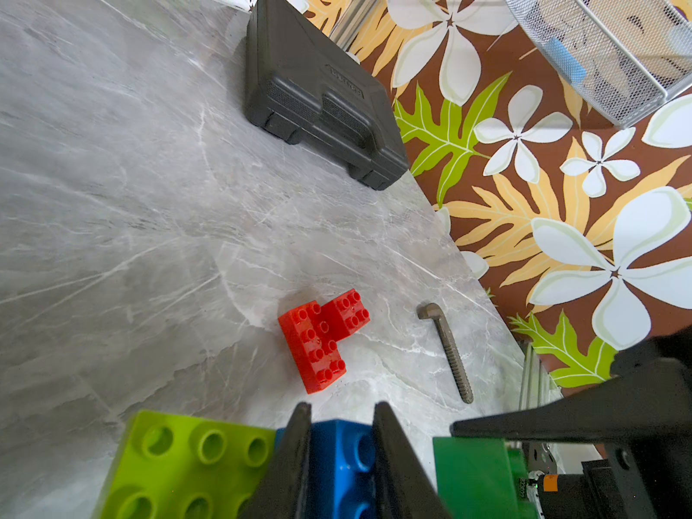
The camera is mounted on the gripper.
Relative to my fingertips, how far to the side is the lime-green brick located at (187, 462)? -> 4.2cm left.
